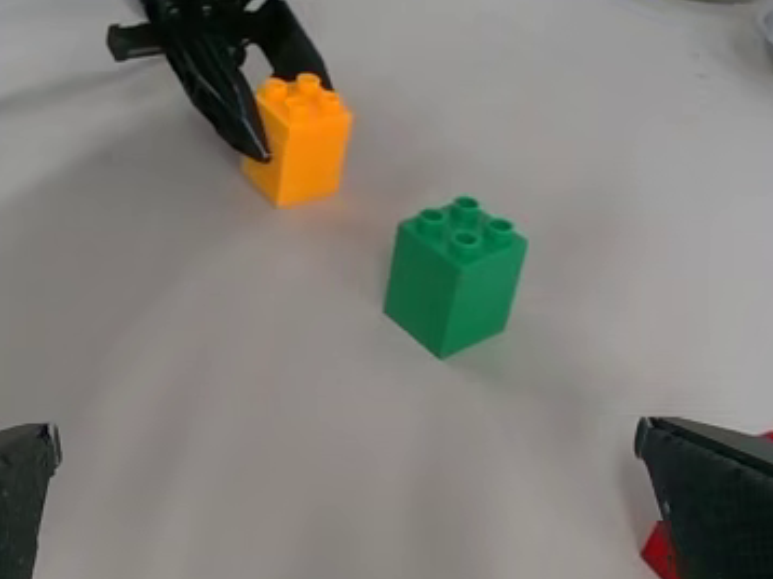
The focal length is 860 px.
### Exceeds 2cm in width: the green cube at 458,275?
yep

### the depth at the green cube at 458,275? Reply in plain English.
The depth of the green cube at 458,275 is 27.1cm.

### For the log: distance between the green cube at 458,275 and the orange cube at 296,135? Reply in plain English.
The direct distance between the green cube at 458,275 and the orange cube at 296,135 works out to 10.5cm.

